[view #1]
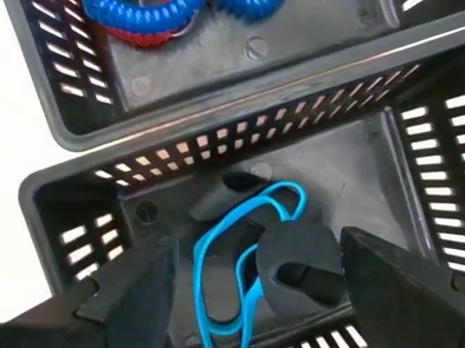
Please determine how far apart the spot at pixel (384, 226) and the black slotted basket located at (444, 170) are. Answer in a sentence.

My estimate is 3.6cm.

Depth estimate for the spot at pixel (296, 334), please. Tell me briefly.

Close to 16.9cm.

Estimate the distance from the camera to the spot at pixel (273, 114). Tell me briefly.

12.7cm from the camera.

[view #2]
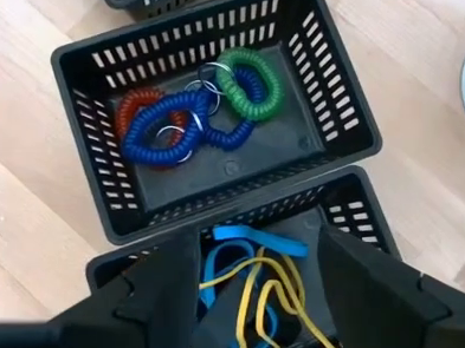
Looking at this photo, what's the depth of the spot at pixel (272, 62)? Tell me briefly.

26.7cm from the camera.

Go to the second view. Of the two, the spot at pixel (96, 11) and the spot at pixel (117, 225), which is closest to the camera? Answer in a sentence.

The spot at pixel (117, 225) is nearer the lens.

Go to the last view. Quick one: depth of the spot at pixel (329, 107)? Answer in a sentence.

It's roughly 24.3cm from the lens.

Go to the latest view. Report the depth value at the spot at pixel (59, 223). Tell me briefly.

Estimated at 24.9cm.

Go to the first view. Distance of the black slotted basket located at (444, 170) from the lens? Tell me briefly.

Somewhere near 15.5cm.

